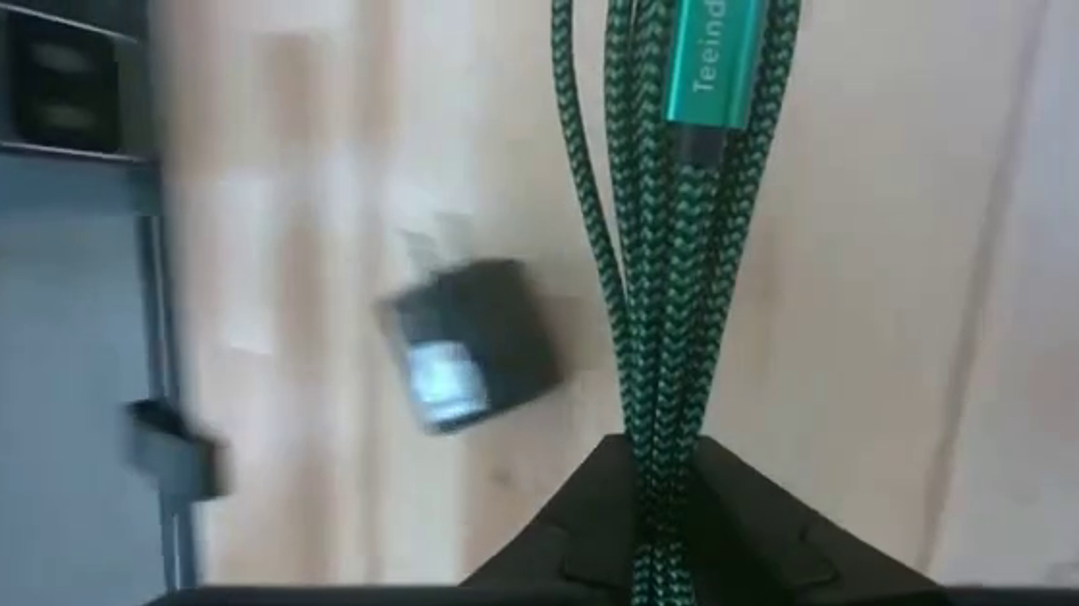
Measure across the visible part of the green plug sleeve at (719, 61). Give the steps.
Actual span ≈ 1.1 cm
Opposite edges: (671, 55), (757, 67)
Span in the image = √((757 − 671)² + (67 − 55)²) = 87 px
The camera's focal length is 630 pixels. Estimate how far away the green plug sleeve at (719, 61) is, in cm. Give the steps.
Distance from the camera = focal length × actual span ÷ span in the image = 630 × 1.1 ÷ 87 = 8.0 cm
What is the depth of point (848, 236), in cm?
14.2
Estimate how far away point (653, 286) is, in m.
0.09
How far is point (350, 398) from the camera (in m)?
0.22
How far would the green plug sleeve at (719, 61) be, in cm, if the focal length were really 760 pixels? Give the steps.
Distance from the camera = focal length × actual span ÷ span in the image = 760 × 1.1 ÷ 87 = 9.6 cm
